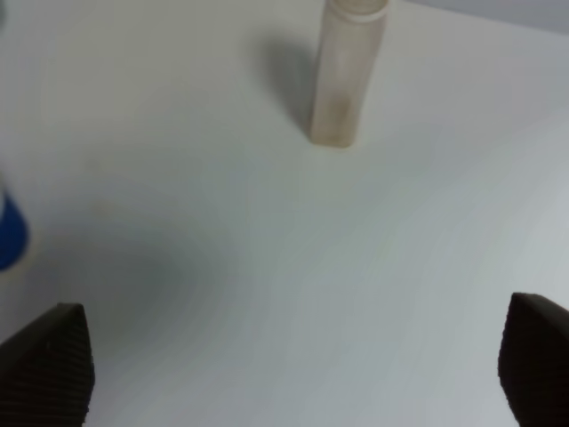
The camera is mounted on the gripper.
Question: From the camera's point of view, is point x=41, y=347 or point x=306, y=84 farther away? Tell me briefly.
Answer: Point x=306, y=84 sits farther back.

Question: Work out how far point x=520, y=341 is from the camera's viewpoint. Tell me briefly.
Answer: Estimated at 4.3 inches.

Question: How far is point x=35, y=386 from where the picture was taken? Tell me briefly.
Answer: The depth is 3.3 inches.

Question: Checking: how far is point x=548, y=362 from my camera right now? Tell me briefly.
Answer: The camera is 3.9 inches from point x=548, y=362.

